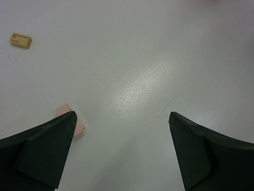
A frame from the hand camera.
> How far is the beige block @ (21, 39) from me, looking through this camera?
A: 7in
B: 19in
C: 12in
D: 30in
C: 12in
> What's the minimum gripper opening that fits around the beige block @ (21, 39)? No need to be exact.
1in
